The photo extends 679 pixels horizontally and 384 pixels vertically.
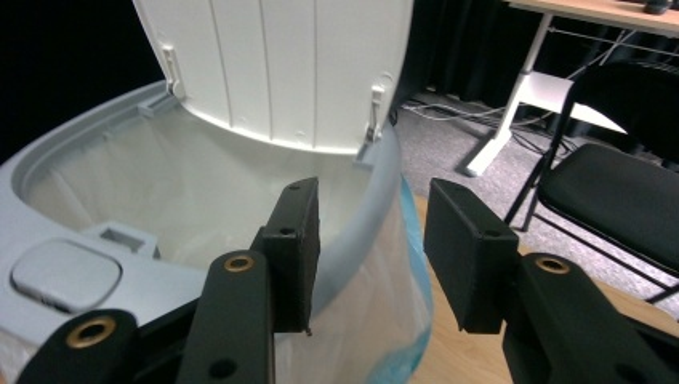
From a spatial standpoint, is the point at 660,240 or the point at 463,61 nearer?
the point at 660,240

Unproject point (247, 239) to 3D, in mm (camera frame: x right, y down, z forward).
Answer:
(-89, 46, 341)

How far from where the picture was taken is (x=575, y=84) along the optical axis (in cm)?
70.2

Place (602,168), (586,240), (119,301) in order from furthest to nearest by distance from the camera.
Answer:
(586,240)
(602,168)
(119,301)

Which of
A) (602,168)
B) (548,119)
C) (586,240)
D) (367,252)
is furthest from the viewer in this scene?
(548,119)

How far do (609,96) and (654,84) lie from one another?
3.00 inches

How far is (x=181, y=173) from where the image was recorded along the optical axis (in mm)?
287

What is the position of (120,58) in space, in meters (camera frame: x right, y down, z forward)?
(-0.696, -0.431, 1.104)

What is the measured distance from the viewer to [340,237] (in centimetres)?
14.1

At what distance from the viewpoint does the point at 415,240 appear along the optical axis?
0.25 meters

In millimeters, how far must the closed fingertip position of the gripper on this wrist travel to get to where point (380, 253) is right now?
50

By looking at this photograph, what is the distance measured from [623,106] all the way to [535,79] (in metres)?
1.05

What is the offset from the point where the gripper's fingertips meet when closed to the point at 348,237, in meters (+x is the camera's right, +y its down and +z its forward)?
(-0.005, 0.010, 0.030)

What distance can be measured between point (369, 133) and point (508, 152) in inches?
69.96

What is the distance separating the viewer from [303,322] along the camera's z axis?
0.268 ft

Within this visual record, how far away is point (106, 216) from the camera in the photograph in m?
0.23

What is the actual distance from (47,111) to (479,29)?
6.365 ft

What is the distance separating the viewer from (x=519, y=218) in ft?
4.35

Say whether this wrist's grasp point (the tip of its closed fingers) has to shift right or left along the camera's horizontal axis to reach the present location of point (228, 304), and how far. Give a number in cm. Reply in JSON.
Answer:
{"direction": "left", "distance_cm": 2.8}

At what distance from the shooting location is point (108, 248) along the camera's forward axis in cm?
12.9

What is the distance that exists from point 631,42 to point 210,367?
6.574ft

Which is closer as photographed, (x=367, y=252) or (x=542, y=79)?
(x=367, y=252)

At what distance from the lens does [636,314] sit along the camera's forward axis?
0.41m

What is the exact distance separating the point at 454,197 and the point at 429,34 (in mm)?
2016

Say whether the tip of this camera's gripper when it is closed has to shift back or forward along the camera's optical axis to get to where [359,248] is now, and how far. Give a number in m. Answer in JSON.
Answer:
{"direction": "forward", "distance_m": 0.031}

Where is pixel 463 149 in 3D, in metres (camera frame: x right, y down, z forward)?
(0.640, -0.220, 1.770)

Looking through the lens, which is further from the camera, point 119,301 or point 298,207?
point 119,301
